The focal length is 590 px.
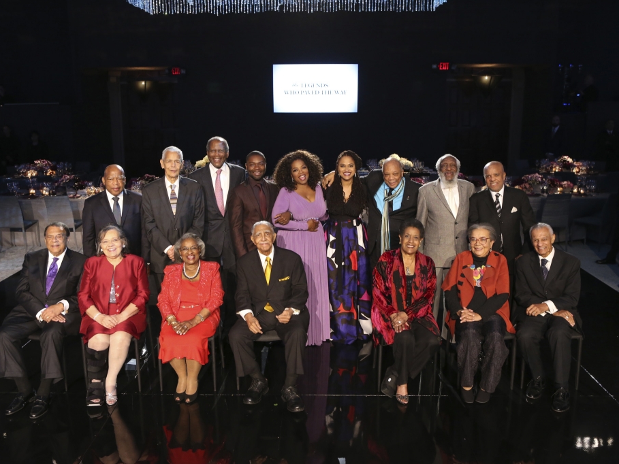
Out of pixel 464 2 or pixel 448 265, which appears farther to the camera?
pixel 464 2

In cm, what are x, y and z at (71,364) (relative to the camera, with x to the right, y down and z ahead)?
(-194, 108, 476)

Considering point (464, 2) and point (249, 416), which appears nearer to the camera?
point (249, 416)

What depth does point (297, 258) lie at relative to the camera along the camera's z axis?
437 centimetres

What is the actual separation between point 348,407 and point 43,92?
47.1 ft

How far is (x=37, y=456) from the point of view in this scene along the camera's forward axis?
11.4ft

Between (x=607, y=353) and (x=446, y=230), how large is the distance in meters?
1.74

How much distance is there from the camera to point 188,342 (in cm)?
405

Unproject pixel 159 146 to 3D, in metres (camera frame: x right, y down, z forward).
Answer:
(-3.63, -2.07, 14.21)

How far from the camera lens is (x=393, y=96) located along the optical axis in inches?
514

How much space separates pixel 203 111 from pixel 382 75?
406cm

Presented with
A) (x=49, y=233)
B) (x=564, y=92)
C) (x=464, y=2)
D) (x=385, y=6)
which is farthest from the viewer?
(x=564, y=92)

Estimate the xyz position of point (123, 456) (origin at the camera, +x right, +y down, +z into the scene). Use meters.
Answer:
(-1.11, 1.33, 3.48)

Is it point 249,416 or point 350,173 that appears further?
point 350,173

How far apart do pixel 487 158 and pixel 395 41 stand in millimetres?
3721

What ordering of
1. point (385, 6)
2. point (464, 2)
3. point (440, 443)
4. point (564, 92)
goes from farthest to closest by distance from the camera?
point (564, 92) > point (464, 2) > point (385, 6) > point (440, 443)

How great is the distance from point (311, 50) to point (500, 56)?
406cm

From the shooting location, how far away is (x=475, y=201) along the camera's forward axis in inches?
191

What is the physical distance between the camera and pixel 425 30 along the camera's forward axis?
41.8 ft

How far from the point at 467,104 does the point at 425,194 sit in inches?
381

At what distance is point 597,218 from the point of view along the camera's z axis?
8299 mm

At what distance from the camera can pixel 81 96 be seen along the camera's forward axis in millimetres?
13443

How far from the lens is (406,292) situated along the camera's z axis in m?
4.28
